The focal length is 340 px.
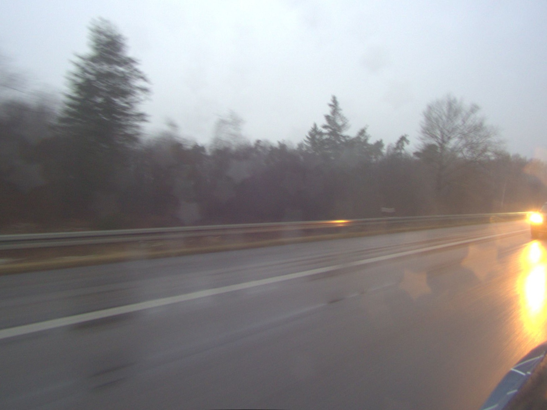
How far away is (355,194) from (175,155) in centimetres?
2269

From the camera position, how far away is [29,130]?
25709 mm

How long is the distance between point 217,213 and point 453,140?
3475 cm

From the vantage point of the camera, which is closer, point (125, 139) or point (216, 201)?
point (216, 201)

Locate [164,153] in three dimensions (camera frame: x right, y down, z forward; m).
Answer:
(-13.96, -6.34, 42.59)

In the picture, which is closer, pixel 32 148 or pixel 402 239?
pixel 402 239

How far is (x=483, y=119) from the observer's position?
50.3m

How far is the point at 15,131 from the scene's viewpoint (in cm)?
2500

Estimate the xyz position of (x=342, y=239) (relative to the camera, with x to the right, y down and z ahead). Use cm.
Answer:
(282, 139, 1442)

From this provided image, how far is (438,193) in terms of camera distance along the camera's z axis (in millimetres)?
52570

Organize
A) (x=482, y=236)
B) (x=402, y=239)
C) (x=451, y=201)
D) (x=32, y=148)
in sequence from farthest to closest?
(x=451, y=201), (x=32, y=148), (x=482, y=236), (x=402, y=239)

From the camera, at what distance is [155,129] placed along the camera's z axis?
62948 millimetres

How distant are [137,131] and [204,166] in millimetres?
11440

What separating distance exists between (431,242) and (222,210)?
59.3 feet

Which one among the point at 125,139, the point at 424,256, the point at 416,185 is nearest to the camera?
the point at 424,256

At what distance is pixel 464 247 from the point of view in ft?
39.0

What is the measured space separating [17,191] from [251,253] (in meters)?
24.2

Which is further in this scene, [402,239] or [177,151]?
[177,151]

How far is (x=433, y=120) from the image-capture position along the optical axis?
48221mm

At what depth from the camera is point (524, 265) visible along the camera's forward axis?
8716 mm

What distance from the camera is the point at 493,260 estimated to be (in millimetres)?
9420

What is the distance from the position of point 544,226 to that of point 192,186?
1355 inches

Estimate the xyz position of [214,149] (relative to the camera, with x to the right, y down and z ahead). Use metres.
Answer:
(-8.87, -7.97, 49.92)
